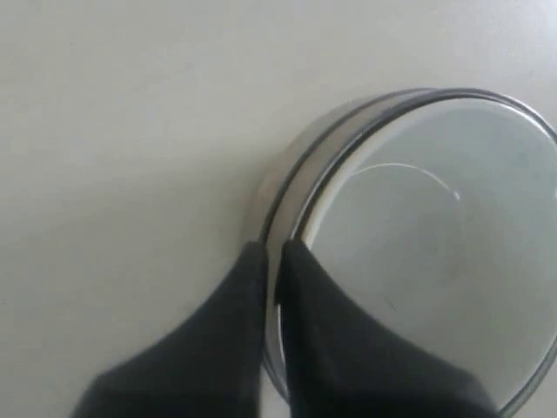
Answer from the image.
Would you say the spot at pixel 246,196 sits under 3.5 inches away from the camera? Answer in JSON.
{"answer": false}

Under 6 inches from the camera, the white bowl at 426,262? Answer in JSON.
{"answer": false}

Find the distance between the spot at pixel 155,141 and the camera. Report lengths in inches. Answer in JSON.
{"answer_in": 7.4}

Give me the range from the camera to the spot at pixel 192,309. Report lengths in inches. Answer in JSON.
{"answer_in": 8.0}

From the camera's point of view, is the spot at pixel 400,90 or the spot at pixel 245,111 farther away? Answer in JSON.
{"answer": "spot at pixel 400,90"}

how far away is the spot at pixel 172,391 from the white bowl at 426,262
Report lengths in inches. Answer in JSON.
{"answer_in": 7.6}

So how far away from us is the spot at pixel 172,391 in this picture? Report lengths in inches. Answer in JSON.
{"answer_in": 2.1}

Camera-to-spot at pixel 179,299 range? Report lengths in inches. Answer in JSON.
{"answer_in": 7.9}

